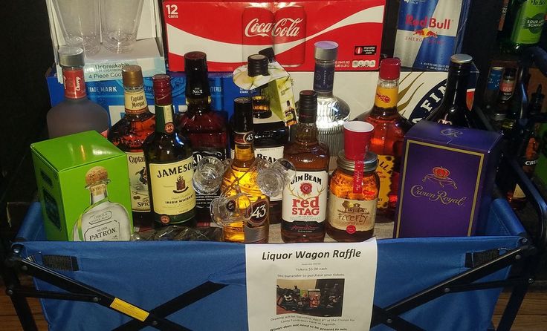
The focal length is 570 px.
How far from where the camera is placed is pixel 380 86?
113 cm

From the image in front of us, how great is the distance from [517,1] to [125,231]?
1.22 metres

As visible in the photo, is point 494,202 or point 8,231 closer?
point 494,202

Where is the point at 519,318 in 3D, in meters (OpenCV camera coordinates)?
(0.76, 0.47, 1.77)

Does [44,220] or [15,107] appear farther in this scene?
[15,107]

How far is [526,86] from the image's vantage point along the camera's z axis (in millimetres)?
1670

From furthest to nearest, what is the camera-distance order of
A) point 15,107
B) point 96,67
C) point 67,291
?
point 15,107, point 96,67, point 67,291

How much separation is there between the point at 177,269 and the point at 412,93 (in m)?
0.64

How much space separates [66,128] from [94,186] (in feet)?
0.71

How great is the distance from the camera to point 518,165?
1.08 m

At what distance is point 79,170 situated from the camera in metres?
0.97

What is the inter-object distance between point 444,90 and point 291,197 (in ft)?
1.43

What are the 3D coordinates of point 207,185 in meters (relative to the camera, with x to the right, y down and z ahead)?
(-0.13, 0.04, 1.10)

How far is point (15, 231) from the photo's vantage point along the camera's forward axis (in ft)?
5.99

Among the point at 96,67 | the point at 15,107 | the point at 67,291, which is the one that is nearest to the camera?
the point at 67,291

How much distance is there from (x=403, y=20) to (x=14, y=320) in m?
1.44

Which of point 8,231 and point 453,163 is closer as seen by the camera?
point 453,163

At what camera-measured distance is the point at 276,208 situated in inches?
46.8

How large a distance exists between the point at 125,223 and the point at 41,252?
0.59 ft

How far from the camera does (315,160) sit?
107cm

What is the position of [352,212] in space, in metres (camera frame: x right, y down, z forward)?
(0.15, 0.09, 1.07)

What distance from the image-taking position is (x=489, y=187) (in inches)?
40.9

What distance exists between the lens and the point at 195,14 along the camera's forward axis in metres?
1.16
